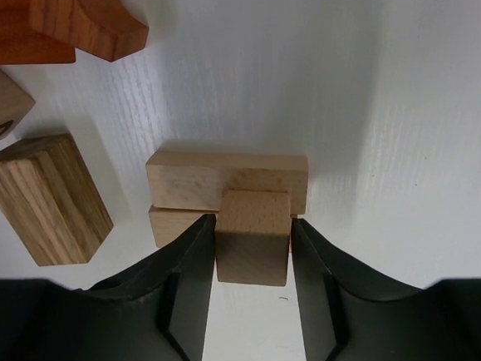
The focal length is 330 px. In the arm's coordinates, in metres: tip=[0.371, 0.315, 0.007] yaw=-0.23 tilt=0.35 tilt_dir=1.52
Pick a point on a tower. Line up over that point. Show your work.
Tower: pixel (226, 178)
Where the gripper would land: (250, 225)
Gap right in the picture ≈ -0.011 m
Gap up in the picture ≈ 0.018 m
Picture right, in the arm's axes = (cos(yaw), sin(yaw)) = (cos(-0.23), sin(-0.23)) = (0.974, -0.228)
Picture up, in the arm's axes = (-sin(yaw), cos(yaw)) = (0.228, 0.974)
Move = gap right · picture right + gap up · picture up = -0.011 · (0.974, -0.228) + 0.018 · (0.228, 0.974) = (-0.007, 0.020) m
Target = tip + move = (0.371, 0.315) + (-0.007, 0.020) = (0.364, 0.335) m
Distance to move = √((-0.007)² + 0.020²) = 0.021 m
Lined up to begin with (within 0.02 m)? 0.021 ≥ 0.02, so no
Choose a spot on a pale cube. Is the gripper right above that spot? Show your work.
Pale cube: pixel (252, 253)
Where the gripper would land: (250, 225)
Gap right in the picture ≈ 0.002 m
Gap up in the picture ≈ -0.001 m
Picture right, in the arm's axes = (cos(yaw), sin(yaw)) = (cos(-0.23), sin(-0.23)) = (0.974, -0.228)
Picture up, in the arm's axes = (-sin(yaw), cos(yaw)) = (0.228, 0.974)
Move = gap right · picture right + gap up · picture up = 0.002 · (0.974, -0.228) + (-0.001) · (0.228, 0.974) = (0.002, -0.001) m
Target = tip + move = (0.371, 0.315) + (0.002, -0.001) = (0.373, 0.314) m
Distance to move = √(0.002² + (-0.001)²) = 0.002 m
Lined up (within 0.02 m)? 0.002 < 0.02, so yes
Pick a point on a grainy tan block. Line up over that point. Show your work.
Grainy tan block: pixel (47, 199)
Where the gripper would land: (250, 225)
Gap right in the picture ≈ -0.091 m
Gap up in the picture ≈ 0.013 m
Picture right, in the arm's axes = (cos(yaw), sin(yaw)) = (cos(-0.23), sin(-0.23)) = (0.974, -0.228)
Picture up, in the arm's axes = (-sin(yaw), cos(yaw)) = (0.228, 0.974)
Move = gap right · picture right + gap up · picture up = -0.091 · (0.974, -0.228) + 0.013 · (0.228, 0.974) = (-0.086, 0.033) m
Target = tip + move = (0.371, 0.315) + (-0.086, 0.033) = (0.285, 0.348) m
Distance to move = √((-0.086)² + 0.033²) = 0.092 m
Lined up to begin with (within 0.02 m)? 0.092 ≥ 0.02, so no
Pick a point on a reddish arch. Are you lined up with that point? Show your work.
Reddish arch: pixel (85, 12)
Where the gripper would land: (250, 225)
Gap right in the picture ≈ -0.052 m
Gap up in the picture ≈ 0.087 m
Picture right, in the arm's axes = (cos(yaw), sin(yaw)) = (cos(-0.23), sin(-0.23)) = (0.974, -0.228)
Picture up, in the arm's axes = (-sin(yaw), cos(yaw)) = (0.228, 0.974)
Move = gap right · picture right + gap up · picture up = -0.052 · (0.974, -0.228) + 0.087 · (0.228, 0.974) = (-0.031, 0.097) m
Target = tip + move = (0.371, 0.315) + (-0.031, 0.097) = (0.340, 0.412) m
Distance to move = √((-0.031)² + 0.097²) = 0.102 m
Lined up (within 0.02 m)? 0.102 ≥ 0.02, so no
